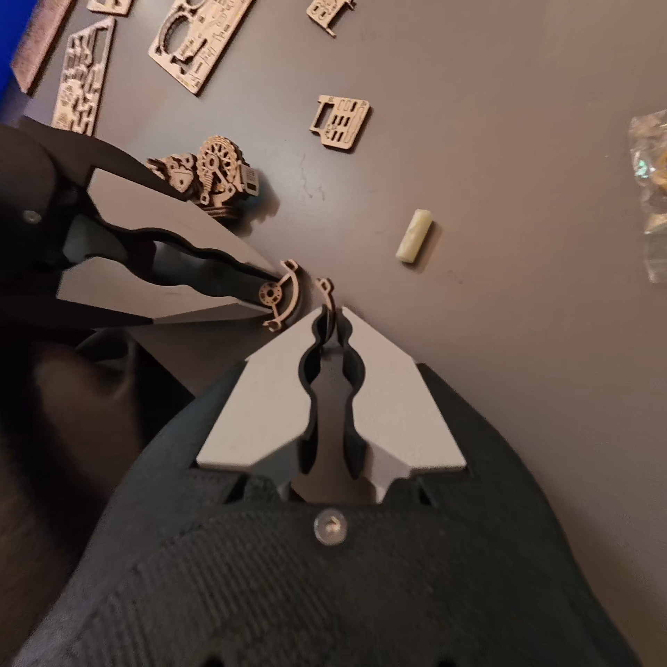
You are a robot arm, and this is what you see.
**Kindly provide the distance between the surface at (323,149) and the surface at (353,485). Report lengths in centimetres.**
Around 19.9 cm, point to point.

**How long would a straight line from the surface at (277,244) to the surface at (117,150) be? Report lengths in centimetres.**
About 9.0 cm apart.

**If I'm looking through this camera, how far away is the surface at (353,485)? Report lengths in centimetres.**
It's 15.0 cm away.

